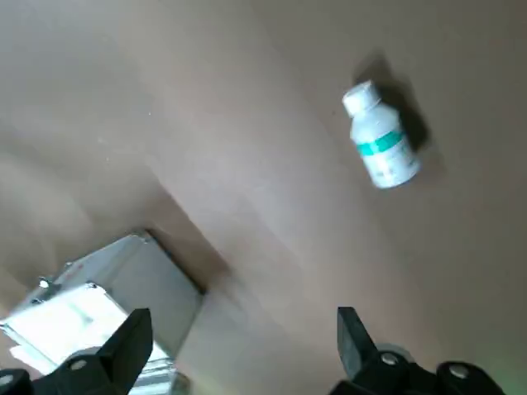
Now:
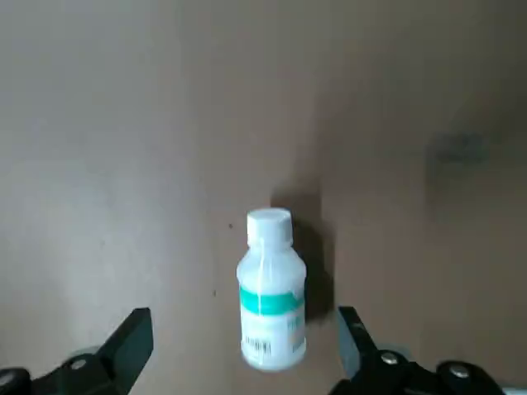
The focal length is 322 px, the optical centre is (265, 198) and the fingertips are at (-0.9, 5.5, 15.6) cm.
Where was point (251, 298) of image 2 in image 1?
[367, 146]
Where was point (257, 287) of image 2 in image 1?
[369, 137]
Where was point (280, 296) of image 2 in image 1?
[386, 136]
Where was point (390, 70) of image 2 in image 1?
out of view
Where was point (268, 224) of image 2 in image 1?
[358, 96]
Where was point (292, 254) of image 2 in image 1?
[383, 105]
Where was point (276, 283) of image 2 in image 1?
[380, 129]
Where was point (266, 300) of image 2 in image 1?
[379, 142]
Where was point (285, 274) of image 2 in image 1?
[384, 121]
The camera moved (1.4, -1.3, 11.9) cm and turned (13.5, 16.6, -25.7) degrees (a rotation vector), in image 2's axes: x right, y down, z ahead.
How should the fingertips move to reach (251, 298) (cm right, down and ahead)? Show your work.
Same point in image 1: (367, 146)
Lens distortion: small
Without the rotation = (367, 146) rotated by (-13.5, -16.6, 25.7) degrees = (268, 248)
Disparity in y = 248 - 298 = -50 px
Pixels from centre = 248 - 198 = 50 px
Depth = (focal length × move down - pixels from centre × move ahead) / disparity = (322 × (-1.3) - 50 × 11.9) / (-50) = (-418.6 - 595) / (-50) = -1013.6 / (-50) = 20.3 cm
Right of the camera = (x - centre x) × depth / focal length = (251 - 265) × 20.3 / 322 = -0.9 cm
Down from the camera = (y - centre y) × depth / focal length = (298 - 198) × 20.3 / 322 = 6.3 cm
Offset = (right, down, depth) - fingertips = (-0.9, 6.3, 20.3) - (-0.9, 5.5, 15.6) = (0.0, 0.8, 4.7) cm
Between the fingers? no
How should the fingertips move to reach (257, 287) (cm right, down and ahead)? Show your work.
Same point in image 1: (369, 137)
Lens distortion: small
Without the rotation = (369, 137) rotated by (-13.5, -16.6, 25.7) degrees = (273, 241)
Disparity in y = 241 - 287 = -46 px
Pixels from centre = 241 - 198 = 43 px
Depth = (focal length × move down - pixels from centre × move ahead) / disparity = (322 × (-1.3) - 43 × 11.9) / (-46) = (-418.6 - 511.7) / (-46) = -930.3 / (-46) = 20.2 cm
Right of the camera = (x - centre x) × depth / focal length = (257 - 265) × 20.2 / 322 = -0.5 cm
Down from the camera = (y - centre y) × depth / focal length = (287 - 198) × 20.2 / 322 = 5.6 cm
Offset = (right, down, depth) - fingertips = (-0.5, 5.6, 20.2) - (-0.9, 5.5, 15.6) = (0.4, 0.1, 4.6) cm
Between the fingers? no
